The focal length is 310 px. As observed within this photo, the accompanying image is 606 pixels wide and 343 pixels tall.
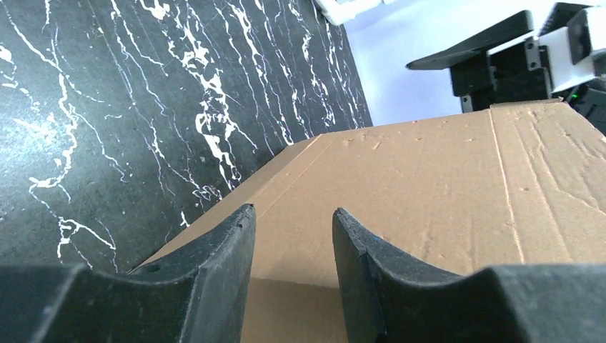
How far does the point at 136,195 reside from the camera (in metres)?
0.240

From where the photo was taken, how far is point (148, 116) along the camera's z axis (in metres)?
0.261

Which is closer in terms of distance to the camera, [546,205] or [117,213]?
[546,205]

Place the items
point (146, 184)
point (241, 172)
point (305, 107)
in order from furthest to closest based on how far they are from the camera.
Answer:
point (305, 107) > point (241, 172) > point (146, 184)

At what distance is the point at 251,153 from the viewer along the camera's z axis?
364mm

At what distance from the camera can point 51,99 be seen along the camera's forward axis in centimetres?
20.2

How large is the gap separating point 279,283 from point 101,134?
17.3cm

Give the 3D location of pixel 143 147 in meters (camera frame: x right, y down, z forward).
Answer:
(-0.126, -0.022, 0.252)

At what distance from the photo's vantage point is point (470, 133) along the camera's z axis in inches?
9.92

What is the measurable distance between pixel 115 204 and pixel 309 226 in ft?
0.476

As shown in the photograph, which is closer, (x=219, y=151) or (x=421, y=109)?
(x=219, y=151)

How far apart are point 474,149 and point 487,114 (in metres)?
0.081

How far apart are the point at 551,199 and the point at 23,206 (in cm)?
29.3

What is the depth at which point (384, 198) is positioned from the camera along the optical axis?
0.202m

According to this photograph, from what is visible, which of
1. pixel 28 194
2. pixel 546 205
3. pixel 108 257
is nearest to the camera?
pixel 546 205

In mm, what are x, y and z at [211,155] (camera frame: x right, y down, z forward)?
(-87, -19, 313)

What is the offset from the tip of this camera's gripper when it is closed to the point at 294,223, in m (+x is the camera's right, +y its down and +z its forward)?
(0.000, 0.015, 0.058)

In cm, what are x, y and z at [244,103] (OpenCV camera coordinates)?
(-6.4, -8.5, 36.8)

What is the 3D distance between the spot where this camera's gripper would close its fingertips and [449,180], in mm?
112

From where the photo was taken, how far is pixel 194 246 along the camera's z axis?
93 mm

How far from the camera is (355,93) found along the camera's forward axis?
704mm

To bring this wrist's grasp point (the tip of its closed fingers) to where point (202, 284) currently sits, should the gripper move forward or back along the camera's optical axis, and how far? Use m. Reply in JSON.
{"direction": "back", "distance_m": 0.081}

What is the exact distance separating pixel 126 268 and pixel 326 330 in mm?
163

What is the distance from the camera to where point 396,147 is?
0.273m

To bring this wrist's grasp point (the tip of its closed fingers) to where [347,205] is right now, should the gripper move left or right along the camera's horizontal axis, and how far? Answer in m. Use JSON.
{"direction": "right", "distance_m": 0.036}

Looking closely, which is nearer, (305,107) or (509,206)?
(509,206)

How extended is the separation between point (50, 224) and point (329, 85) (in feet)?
1.630
